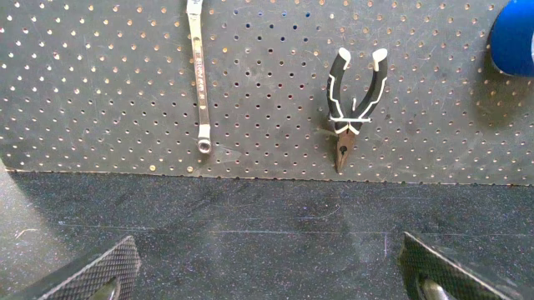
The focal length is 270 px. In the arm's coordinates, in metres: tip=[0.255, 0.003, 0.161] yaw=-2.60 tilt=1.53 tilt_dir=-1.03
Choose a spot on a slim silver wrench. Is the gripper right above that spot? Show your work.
Slim silver wrench: pixel (198, 75)
Going straight down, the gripper lands: below the image
Error right in the image: about -0.088 m
Error up in the image: about 0.242 m
Image right, in the arm's axes = (cos(yaw), sin(yaw)) = (cos(-2.60), sin(-2.60)) = (-0.857, -0.516)
Image up, in the arm's axes = (-sin(yaw), cos(yaw)) = (0.516, -0.857)
Move = error right * image right + error up * image up = -0.088 * (-0.857, -0.516) + 0.242 * (0.516, -0.857) = (0.200, -0.162) m
New position = tip + move = (0.255, 0.003) + (0.200, -0.162) = (0.455, -0.159) m
Distance to move = sqrt(0.200^2 + (-0.162)^2) = 0.257 m
Lined up (within 0.02 m)? 0.257 >= 0.02, so no
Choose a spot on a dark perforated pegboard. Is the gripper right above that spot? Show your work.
Dark perforated pegboard: pixel (83, 83)
Going straight down, the gripper lands: below the image
Error right in the image: about -0.231 m
Error up in the image: about 0.241 m
Image right, in the arm's axes = (cos(yaw), sin(yaw)) = (cos(-2.60), sin(-2.60)) = (-0.857, -0.516)
Image up, in the arm's axes = (-sin(yaw), cos(yaw)) = (0.516, -0.857)
Move = error right * image right + error up * image up = -0.231 * (-0.857, -0.516) + 0.241 * (0.516, -0.857) = (0.322, -0.087) m
New position = tip + move = (0.255, 0.003) + (0.322, -0.087) = (0.577, -0.084) m
Distance to move = sqrt(0.322^2 + (-0.087)^2) = 0.334 m
Lined up (within 0.02 m)? 0.334 >= 0.02, so no
